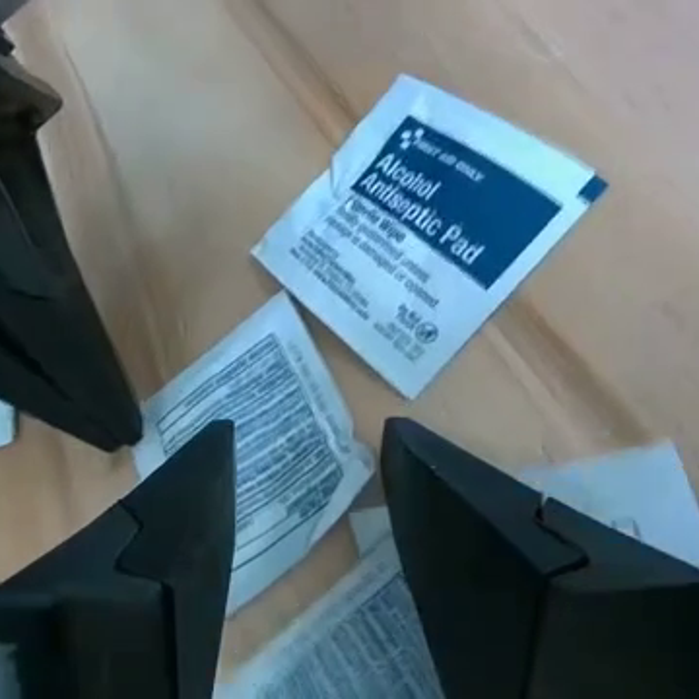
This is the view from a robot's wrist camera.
How much is the width of the narrow white packet located at column 447, row 197, in cm? Roughly is fine. 5 centimetres
